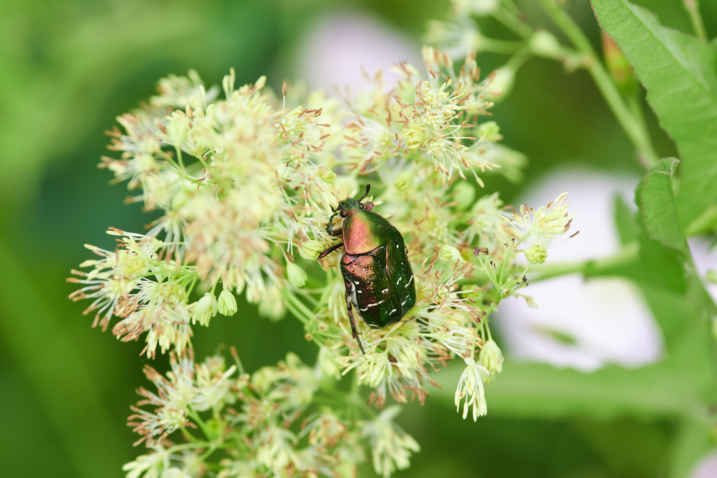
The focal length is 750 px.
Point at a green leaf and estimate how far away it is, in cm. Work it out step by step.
Location: (661, 206)
Edges: (655, 166), (667, 245)
Size in pixels = √((667 − 655)² + (245 − 166)²) = 80 px
Real size ≈ 1.1 cm
Depth = focal length × real size / size in pixels = 750 × 1.1 / 80 = 10.3 cm
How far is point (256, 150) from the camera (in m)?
0.099
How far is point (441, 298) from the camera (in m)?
0.108
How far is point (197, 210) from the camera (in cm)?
9.6
